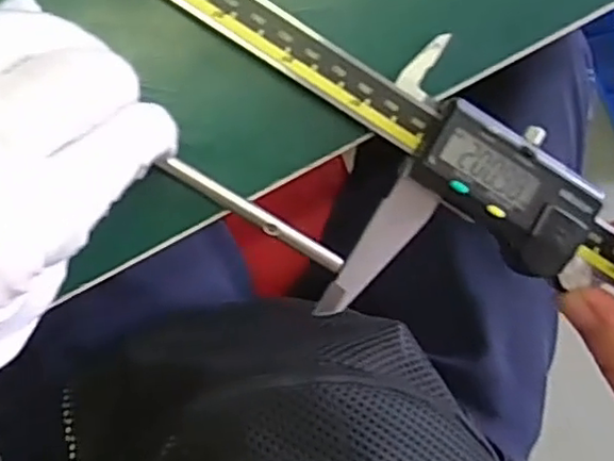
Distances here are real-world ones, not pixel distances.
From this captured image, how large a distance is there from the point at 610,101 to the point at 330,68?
3.090ft

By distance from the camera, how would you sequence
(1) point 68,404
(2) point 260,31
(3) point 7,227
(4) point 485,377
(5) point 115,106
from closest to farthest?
(3) point 7,227 → (5) point 115,106 → (2) point 260,31 → (1) point 68,404 → (4) point 485,377

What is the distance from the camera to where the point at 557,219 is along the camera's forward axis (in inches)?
8.80

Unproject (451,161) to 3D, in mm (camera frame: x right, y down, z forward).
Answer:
(44, -23, 217)

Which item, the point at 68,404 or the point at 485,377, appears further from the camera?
the point at 485,377

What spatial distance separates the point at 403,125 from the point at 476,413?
277 millimetres

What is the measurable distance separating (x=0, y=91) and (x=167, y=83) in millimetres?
71

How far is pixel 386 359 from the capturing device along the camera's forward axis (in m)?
0.360

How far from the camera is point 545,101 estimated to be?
1.653 ft

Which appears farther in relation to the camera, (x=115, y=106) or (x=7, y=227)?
(x=115, y=106)

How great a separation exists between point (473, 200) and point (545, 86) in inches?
12.70

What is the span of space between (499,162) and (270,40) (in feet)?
0.267

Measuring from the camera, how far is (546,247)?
22.5cm

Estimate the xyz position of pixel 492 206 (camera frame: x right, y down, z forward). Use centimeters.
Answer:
(5.6, -0.9, 21.9)

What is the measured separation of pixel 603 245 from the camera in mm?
238

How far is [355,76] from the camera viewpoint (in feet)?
0.697

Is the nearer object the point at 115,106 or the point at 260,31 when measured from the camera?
the point at 115,106

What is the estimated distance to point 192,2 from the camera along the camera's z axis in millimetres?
198

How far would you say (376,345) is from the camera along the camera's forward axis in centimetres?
36.9

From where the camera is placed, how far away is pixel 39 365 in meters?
0.398

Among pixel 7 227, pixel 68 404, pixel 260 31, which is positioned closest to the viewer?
pixel 7 227

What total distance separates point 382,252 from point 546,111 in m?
0.332

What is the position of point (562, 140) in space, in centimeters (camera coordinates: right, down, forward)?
(17.9, -6.8, 50.8)
